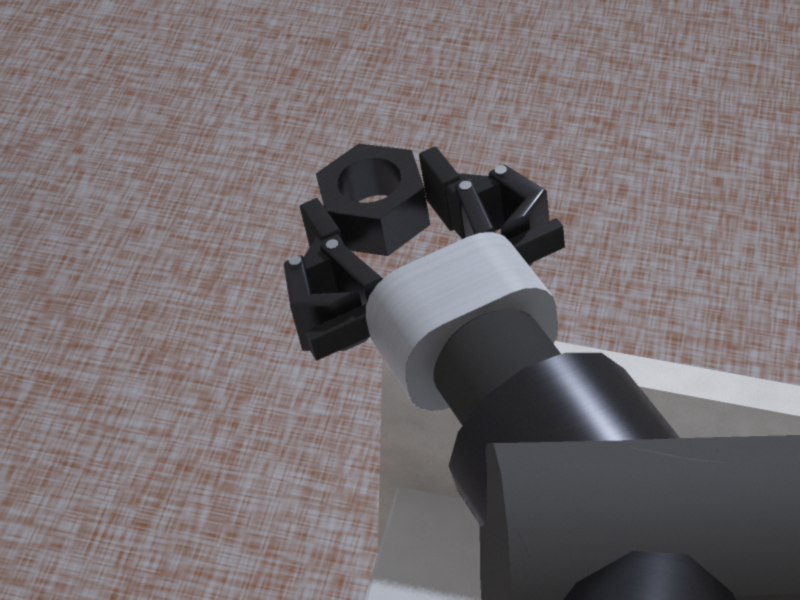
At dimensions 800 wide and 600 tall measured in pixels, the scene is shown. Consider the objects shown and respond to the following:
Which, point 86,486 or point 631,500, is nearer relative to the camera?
point 631,500

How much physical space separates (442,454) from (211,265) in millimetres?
1066

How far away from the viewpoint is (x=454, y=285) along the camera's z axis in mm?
583

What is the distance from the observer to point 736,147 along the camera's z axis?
6.940 feet

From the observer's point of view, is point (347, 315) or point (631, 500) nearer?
point (631, 500)

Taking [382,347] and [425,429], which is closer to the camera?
[382,347]

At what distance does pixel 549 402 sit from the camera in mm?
527

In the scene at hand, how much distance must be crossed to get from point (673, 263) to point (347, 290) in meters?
1.40

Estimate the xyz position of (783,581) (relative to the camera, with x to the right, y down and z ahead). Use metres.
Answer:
(0.108, 0.080, 0.476)

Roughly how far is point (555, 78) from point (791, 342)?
1.699 ft

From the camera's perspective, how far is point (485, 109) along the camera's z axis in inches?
84.84

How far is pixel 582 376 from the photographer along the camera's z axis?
535mm

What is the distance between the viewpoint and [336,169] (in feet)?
2.13

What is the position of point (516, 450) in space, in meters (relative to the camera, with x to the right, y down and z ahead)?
(0.035, 0.045, 0.505)

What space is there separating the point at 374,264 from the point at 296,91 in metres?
0.33

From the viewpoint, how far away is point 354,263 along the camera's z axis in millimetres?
608

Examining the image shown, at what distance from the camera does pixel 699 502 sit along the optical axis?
0.48m
